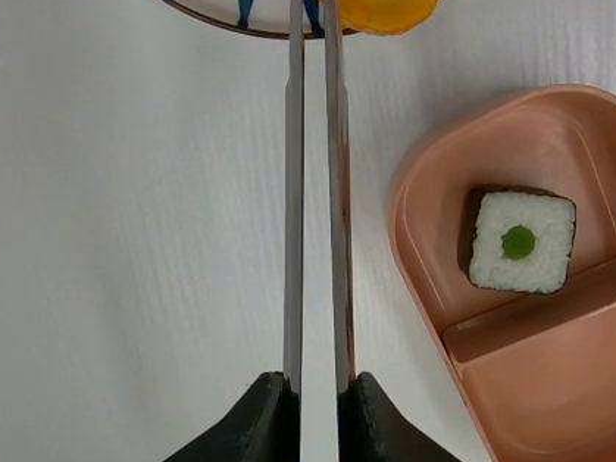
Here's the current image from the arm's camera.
I'm about to grab the food located at x=522, y=231. How wide is it? Use a full sentence. The food located at x=522, y=231 has a width of 4.4 centimetres.
